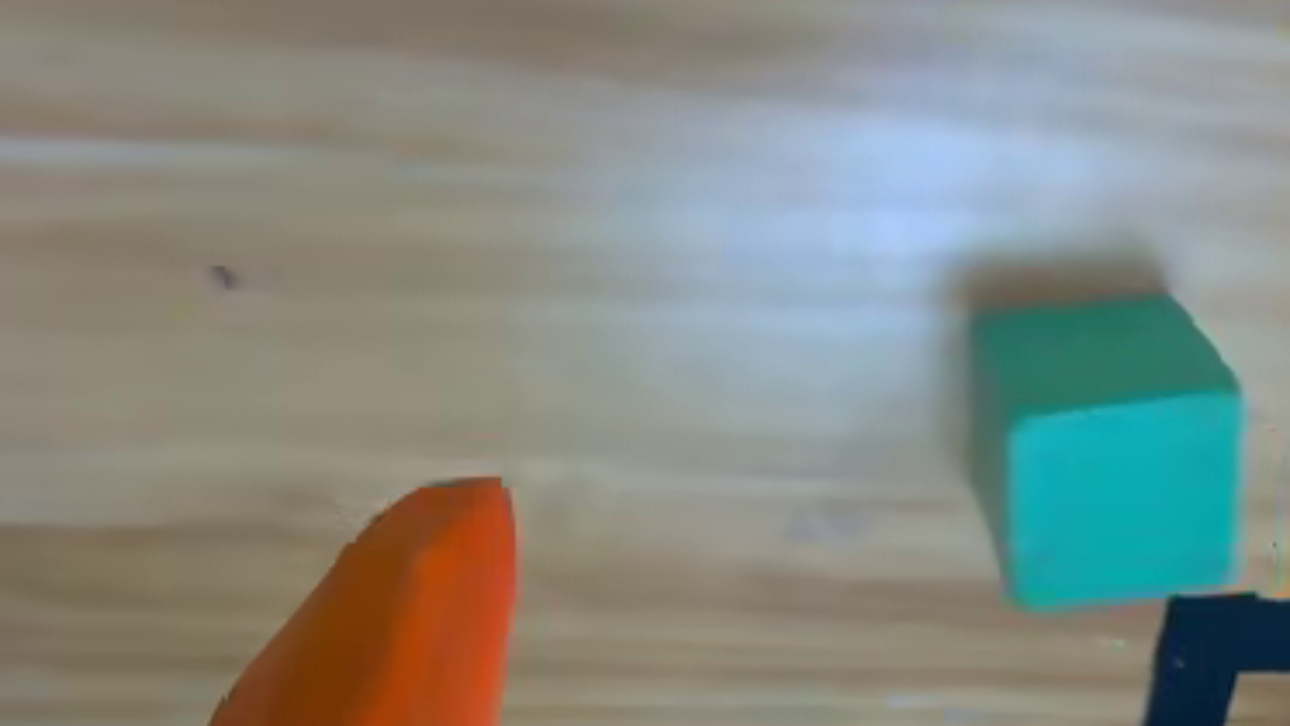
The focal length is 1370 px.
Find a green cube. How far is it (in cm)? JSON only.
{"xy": [1104, 406], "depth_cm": 22.7}
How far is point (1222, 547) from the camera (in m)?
0.240
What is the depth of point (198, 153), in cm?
23.6
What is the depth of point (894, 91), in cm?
24.0
